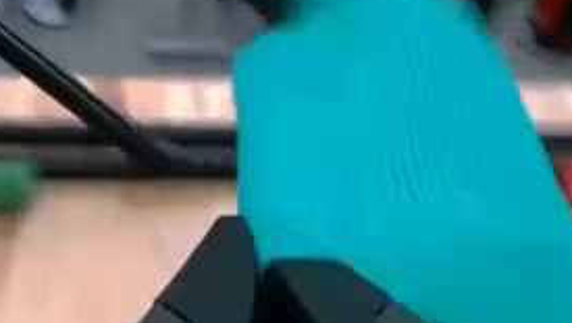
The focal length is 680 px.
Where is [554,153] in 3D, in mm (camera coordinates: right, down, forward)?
(275, -10, 750)

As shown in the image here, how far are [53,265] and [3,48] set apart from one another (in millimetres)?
192

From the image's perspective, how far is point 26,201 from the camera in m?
0.60

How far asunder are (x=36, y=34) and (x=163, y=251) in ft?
7.07

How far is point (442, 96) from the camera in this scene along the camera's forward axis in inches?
5.61

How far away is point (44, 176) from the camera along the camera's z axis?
63.8cm

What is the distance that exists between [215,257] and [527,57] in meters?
2.77

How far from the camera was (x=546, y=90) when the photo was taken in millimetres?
872

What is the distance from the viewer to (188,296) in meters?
0.08

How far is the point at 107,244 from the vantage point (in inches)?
22.94

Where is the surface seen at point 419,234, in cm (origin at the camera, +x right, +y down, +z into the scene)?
(2.1, 1.2, 11.6)

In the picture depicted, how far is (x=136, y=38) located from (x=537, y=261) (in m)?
2.52

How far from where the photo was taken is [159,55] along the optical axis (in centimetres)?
243.9

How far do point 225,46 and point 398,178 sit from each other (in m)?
2.46

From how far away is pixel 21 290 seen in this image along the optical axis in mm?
531

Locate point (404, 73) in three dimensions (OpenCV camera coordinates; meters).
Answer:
(0.024, -0.019, 0.146)

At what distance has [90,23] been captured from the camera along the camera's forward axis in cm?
257.0
